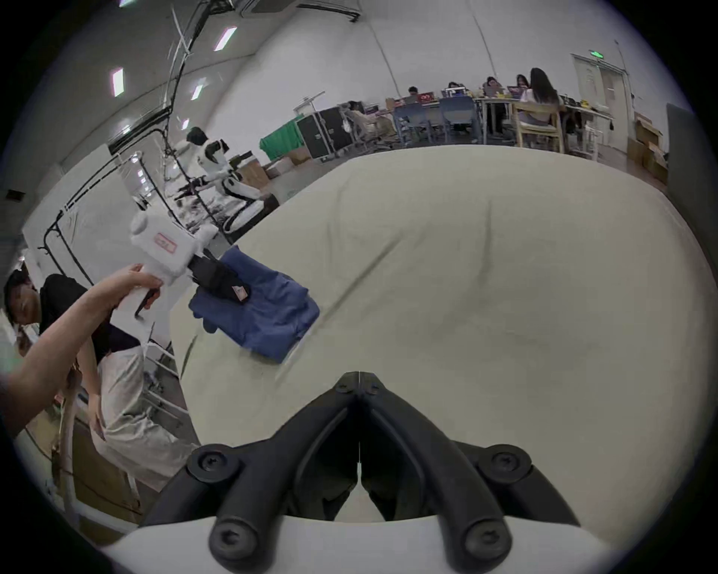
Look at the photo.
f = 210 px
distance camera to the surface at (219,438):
25.3 cm.
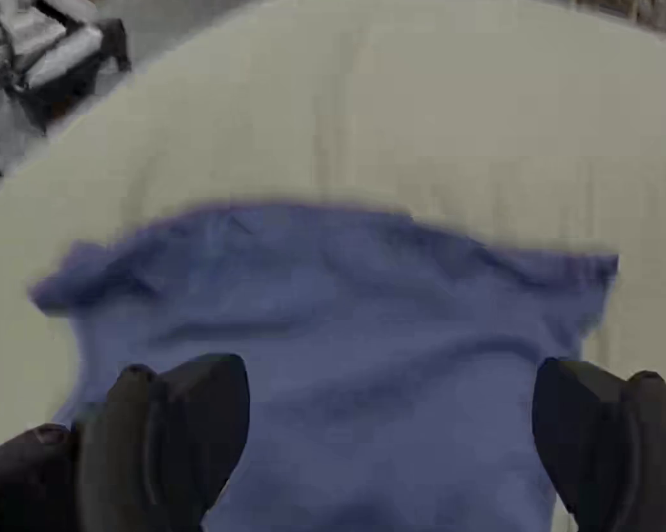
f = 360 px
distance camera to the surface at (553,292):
26.3 cm.
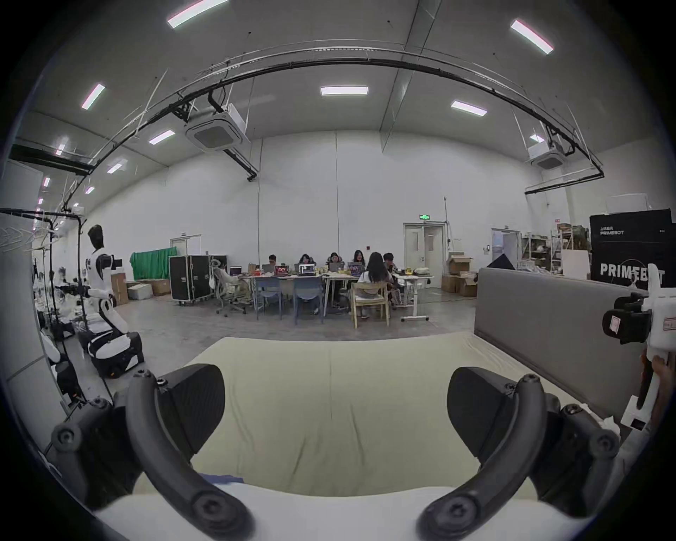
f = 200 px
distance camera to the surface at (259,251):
631.3 cm.
